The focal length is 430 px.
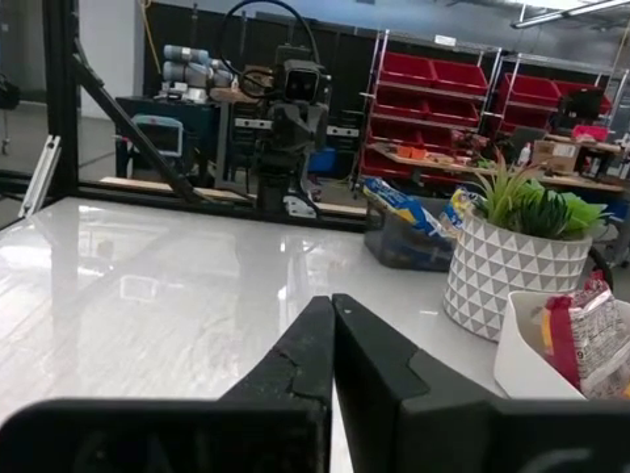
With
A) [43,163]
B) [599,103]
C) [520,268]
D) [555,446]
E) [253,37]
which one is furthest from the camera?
[253,37]

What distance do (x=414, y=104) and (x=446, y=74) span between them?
419mm

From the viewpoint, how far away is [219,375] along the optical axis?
0.35 m

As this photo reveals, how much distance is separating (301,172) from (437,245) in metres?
0.27

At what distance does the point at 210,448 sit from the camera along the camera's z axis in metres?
0.04

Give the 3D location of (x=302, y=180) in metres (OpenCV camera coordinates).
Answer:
(-0.024, -0.101, 0.773)

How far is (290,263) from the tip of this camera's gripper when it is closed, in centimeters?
48.7

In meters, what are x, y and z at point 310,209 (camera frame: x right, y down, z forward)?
(-0.010, -0.049, 0.778)

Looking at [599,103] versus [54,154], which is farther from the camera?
[599,103]

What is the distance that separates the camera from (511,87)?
427.3 cm

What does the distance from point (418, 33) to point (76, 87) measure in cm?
452.2

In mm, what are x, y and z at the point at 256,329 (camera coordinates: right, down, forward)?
(-59, 93, 424)

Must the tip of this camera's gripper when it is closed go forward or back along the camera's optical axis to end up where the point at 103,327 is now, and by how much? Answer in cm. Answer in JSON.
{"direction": "forward", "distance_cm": 26.7}

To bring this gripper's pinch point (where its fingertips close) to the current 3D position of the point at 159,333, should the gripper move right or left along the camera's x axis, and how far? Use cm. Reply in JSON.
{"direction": "left", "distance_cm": 14.9}

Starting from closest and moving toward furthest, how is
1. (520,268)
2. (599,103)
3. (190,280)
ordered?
(520,268) → (190,280) → (599,103)

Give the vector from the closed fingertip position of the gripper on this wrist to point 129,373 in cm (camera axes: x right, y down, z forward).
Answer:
(-15.2, 9.1, 21.9)

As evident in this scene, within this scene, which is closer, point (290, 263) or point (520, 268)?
point (520, 268)

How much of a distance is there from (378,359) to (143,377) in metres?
0.31

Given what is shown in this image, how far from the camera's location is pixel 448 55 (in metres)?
4.42

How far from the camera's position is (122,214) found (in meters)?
0.67

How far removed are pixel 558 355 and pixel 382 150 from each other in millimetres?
2996

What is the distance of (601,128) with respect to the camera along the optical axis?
3.75 m

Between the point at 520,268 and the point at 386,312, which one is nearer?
the point at 520,268

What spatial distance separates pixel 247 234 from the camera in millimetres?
676

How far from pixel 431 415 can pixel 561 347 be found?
33.4 centimetres

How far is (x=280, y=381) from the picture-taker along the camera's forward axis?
0.06 metres

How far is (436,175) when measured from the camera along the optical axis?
3.21m
